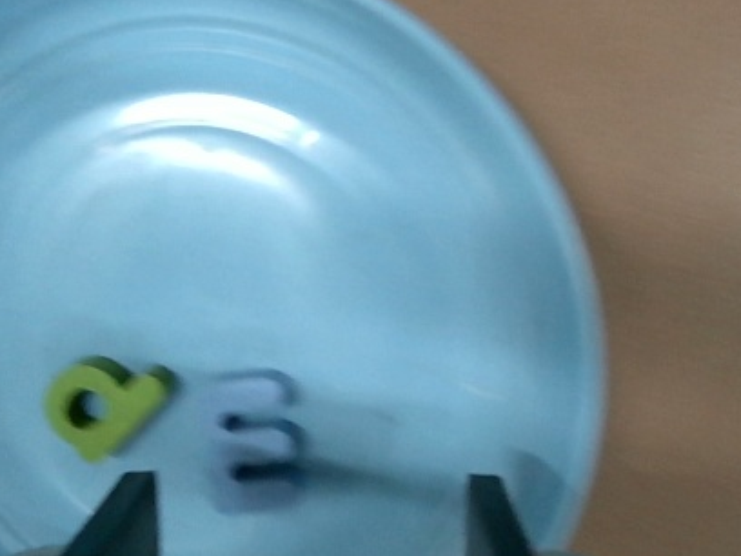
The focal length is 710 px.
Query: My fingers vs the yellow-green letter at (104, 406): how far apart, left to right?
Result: left by 5.7 centimeters
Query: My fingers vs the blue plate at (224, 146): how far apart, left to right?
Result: left by 2.3 centimeters
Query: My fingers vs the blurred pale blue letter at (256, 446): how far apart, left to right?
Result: left by 1.5 centimeters
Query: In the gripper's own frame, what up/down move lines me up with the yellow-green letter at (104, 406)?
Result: up by 2.1 centimeters
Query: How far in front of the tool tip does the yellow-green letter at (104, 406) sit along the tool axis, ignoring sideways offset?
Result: 2.7 centimeters
